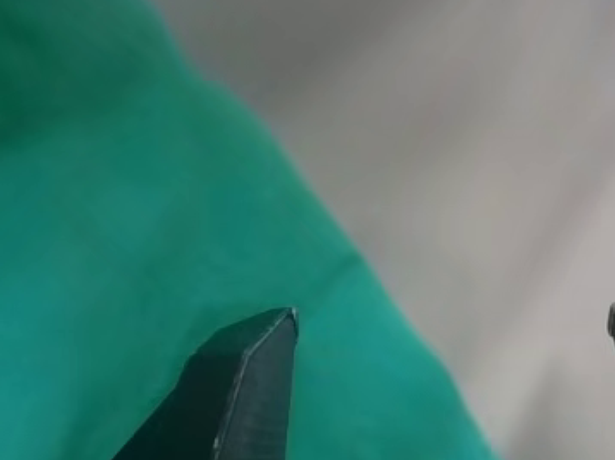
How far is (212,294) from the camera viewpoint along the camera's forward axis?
0.103 m

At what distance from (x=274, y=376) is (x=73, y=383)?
0.087 ft

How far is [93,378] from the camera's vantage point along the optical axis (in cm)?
9.0

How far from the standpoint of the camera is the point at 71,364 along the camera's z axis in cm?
9.0

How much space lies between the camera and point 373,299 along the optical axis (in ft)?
0.378

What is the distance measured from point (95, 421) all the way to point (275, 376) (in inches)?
0.98

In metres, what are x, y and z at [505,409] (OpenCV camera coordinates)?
(0.035, 0.032, 0.116)

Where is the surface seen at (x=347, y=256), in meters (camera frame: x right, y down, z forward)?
(0.007, 0.005, 0.116)

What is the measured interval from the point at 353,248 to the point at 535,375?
4.2cm

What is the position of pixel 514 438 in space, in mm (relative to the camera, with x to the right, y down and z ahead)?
(36, 37, 113)

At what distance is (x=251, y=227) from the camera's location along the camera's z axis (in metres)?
0.109

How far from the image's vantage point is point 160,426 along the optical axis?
0.068m

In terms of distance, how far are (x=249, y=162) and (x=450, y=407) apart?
5.2 cm

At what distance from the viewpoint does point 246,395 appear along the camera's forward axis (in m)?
0.073

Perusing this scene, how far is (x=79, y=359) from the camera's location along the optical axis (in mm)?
90

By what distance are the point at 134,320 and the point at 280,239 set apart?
2.7 cm

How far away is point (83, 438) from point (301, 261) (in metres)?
0.042

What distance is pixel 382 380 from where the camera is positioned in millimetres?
109
